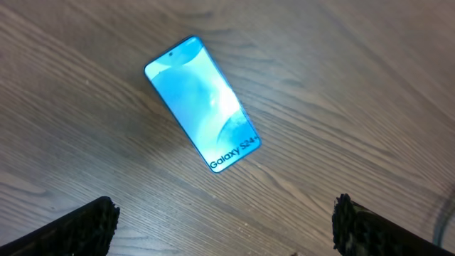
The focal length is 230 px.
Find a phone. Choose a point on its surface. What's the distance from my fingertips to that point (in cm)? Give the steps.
Where the fingertips would meet: pixel (225, 210), depth ≈ 9.5 cm
Phone: pixel (187, 78), depth ≈ 26.4 cm
Ahead = object depth − fingertip depth = 26.4 − 9.5 = 16.9 cm
Right of the fingertips ≈ -4.6 cm
Down from the fingertips ≈ -9.1 cm
Distance = √(ahead² + right² + down²) = √(16.9² + (-4.6)² + (-9.1)²) = 19.7 cm
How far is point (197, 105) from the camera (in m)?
0.273
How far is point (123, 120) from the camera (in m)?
0.272
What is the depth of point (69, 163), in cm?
27.1
